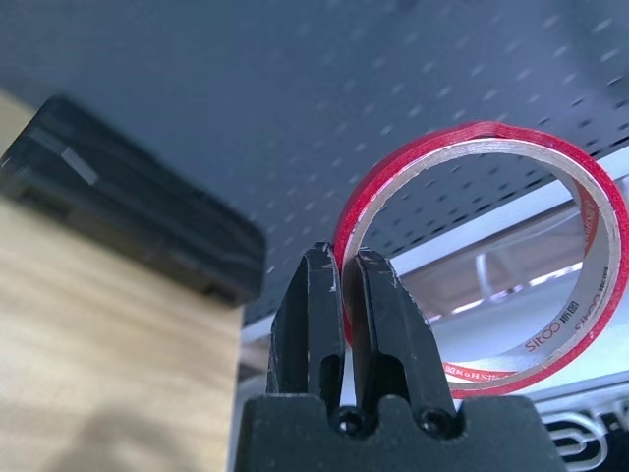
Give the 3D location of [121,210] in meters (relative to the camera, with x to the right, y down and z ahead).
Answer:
(-0.125, -0.015, 0.259)

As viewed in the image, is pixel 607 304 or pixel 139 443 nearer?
pixel 607 304

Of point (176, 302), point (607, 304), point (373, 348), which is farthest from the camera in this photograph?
point (176, 302)

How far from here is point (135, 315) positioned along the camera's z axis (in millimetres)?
270

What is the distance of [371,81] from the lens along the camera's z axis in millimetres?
271

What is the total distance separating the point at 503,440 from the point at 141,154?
0.977 feet

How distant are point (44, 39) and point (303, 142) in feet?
0.59

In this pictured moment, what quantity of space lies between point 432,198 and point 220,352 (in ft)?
0.75

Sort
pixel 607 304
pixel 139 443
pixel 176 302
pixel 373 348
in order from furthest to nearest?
1. pixel 176 302
2. pixel 139 443
3. pixel 607 304
4. pixel 373 348

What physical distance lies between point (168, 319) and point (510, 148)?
0.26 m

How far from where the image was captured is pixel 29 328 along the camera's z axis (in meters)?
0.22

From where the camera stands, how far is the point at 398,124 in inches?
11.72

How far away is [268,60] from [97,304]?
0.642 ft

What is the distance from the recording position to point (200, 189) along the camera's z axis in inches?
12.99

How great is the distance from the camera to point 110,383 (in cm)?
23.6

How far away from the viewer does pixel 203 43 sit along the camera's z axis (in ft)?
0.81

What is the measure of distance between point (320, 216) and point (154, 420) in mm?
212

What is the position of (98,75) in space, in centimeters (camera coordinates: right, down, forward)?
(-14.0, -10.6, 25.9)

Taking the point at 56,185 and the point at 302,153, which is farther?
the point at 302,153

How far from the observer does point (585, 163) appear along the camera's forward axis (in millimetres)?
112

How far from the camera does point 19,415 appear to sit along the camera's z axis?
7.68 inches

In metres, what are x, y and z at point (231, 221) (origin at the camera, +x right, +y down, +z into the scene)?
(-0.066, -0.010, 0.337)

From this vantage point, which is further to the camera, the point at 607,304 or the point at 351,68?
the point at 351,68
